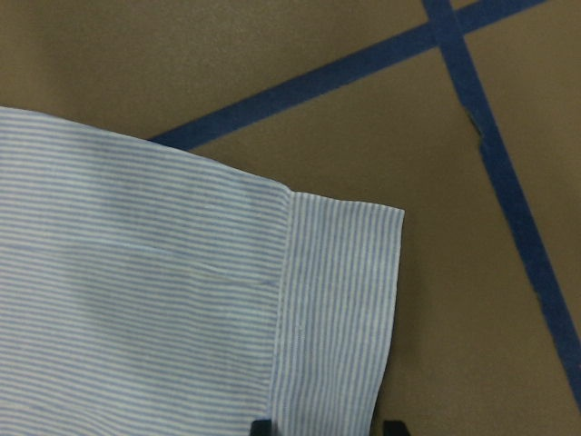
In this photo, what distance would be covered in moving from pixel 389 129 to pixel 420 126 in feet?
0.040

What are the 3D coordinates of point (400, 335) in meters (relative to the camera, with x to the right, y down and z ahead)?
(0.044, 0.048, 0.168)

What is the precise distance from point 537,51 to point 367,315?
123mm

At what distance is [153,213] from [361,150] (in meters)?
0.086

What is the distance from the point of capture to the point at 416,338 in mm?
169

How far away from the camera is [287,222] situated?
165 millimetres

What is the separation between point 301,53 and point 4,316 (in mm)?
159

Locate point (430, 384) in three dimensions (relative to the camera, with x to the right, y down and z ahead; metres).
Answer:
(0.057, 0.068, 0.171)

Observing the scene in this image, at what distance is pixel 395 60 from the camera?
16.5cm

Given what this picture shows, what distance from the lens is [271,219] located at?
165 millimetres

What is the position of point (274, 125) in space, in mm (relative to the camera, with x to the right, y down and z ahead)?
(-7, -36, 168)

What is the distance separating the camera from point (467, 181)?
16.7cm

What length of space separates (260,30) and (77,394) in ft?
0.528

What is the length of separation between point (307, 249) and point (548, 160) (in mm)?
102

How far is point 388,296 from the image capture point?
0.537ft

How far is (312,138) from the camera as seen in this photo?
6.60 inches

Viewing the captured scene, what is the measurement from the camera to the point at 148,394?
16.4 cm

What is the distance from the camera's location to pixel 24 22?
0.550 ft
